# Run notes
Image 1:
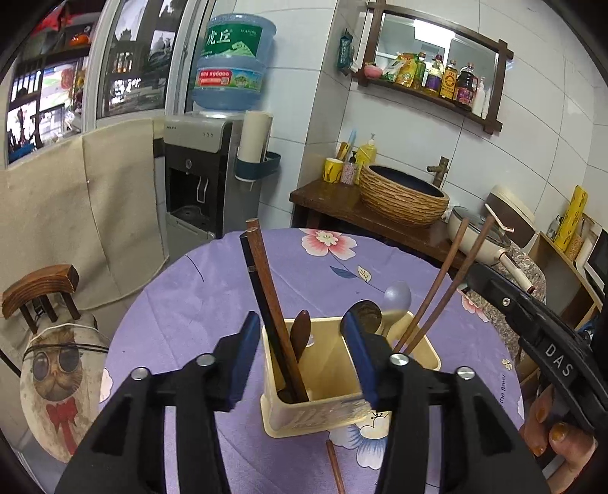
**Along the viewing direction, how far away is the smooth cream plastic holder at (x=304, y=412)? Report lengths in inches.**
5.4

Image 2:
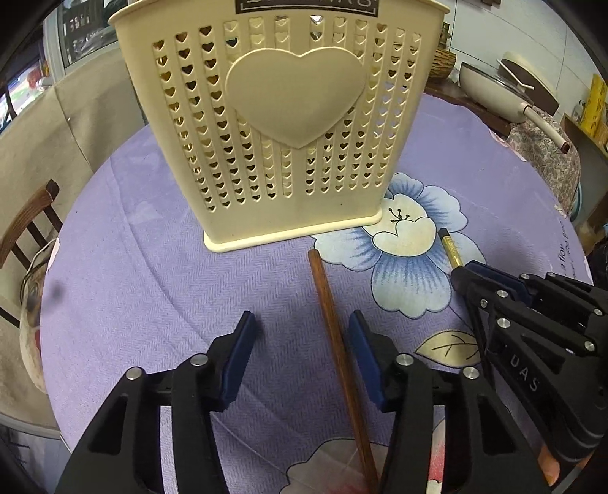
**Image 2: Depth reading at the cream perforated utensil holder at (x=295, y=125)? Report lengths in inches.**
3.6

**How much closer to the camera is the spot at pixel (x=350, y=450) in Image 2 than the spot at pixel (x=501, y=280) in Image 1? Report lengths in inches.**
1.0

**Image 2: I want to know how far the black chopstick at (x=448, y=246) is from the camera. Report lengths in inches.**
5.9

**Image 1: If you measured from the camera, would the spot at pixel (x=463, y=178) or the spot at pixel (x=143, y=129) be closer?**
spot at pixel (x=143, y=129)

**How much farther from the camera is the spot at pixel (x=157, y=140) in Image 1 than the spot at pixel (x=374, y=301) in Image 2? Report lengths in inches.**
22.1

